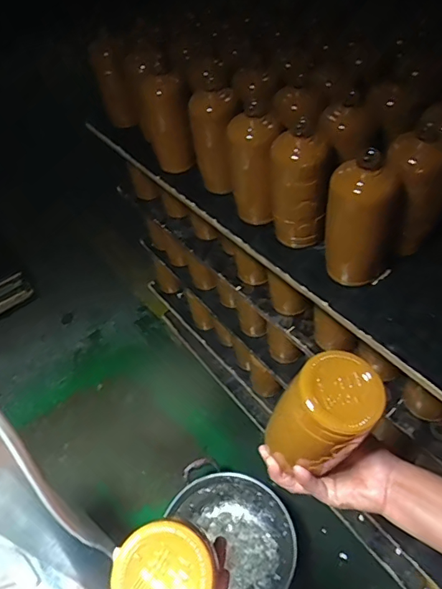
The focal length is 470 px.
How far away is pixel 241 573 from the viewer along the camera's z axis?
1135 mm

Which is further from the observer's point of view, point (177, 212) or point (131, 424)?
point (131, 424)

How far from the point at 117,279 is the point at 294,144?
123.8 centimetres

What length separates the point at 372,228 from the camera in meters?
0.614

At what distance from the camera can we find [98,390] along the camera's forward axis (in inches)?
64.96

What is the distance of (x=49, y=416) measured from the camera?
1.487m

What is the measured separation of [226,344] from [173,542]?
0.990 metres

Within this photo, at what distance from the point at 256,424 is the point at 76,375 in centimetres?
70.5

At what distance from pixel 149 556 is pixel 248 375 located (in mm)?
954

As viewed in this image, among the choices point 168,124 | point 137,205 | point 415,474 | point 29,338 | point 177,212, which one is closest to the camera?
point 415,474

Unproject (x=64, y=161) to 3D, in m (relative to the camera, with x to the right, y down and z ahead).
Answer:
(-0.480, -0.407, 1.434)

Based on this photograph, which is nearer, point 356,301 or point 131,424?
point 356,301

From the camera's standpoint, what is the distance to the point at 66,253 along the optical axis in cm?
170.4

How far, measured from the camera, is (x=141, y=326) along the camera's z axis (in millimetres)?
1845

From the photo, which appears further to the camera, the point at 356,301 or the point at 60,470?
the point at 60,470

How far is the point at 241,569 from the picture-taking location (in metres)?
1.141

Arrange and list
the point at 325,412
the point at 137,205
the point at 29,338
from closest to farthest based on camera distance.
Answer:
the point at 325,412
the point at 137,205
the point at 29,338

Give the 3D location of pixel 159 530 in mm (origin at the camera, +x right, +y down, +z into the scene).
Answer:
(-48, 184, 364)

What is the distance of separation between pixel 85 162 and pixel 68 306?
2.141 feet

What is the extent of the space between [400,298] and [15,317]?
1.586 m

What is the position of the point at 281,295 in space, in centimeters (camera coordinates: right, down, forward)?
(11.5, 0.2, 88.8)

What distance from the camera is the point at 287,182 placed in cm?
66.3

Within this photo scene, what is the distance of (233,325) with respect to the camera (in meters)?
1.159
